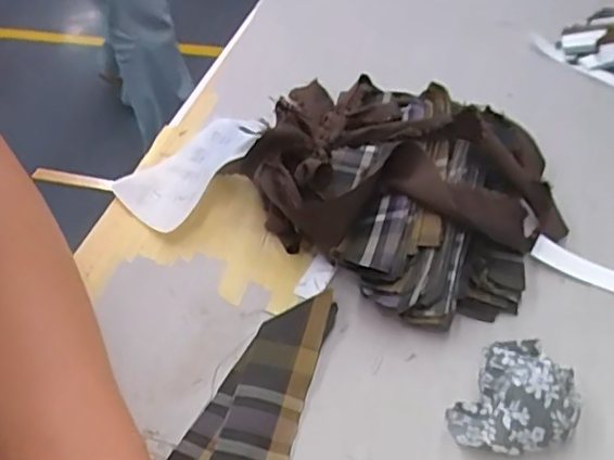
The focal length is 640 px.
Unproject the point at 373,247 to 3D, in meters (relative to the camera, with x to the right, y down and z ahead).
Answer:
(0.035, 0.009, 0.332)

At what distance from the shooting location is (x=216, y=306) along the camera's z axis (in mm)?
337

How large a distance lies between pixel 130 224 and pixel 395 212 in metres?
0.160

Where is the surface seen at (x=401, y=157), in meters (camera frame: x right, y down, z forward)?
(0.055, -0.042, 0.366)

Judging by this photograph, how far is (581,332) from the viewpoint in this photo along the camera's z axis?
0.326 meters

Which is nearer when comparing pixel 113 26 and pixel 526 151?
pixel 526 151

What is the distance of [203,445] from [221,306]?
79mm

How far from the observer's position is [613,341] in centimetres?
32.0

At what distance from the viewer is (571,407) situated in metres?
0.269

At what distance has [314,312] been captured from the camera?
1.086 feet

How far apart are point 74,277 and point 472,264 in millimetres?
200

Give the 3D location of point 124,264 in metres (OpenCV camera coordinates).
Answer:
(-0.104, 0.019, 0.363)

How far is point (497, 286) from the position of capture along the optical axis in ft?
1.095

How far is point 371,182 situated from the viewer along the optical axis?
0.340 m

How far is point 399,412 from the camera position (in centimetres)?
29.4

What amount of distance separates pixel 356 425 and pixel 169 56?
1136 mm

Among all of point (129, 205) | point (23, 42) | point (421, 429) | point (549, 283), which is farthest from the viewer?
point (23, 42)

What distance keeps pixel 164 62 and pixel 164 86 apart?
2.05 inches

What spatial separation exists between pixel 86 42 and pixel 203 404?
5.997ft

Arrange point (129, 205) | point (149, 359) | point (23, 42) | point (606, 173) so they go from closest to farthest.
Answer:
point (149, 359), point (129, 205), point (606, 173), point (23, 42)

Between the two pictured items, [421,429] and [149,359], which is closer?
[421,429]

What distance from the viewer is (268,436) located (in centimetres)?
28.2

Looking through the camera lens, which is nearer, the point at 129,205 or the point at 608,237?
the point at 129,205
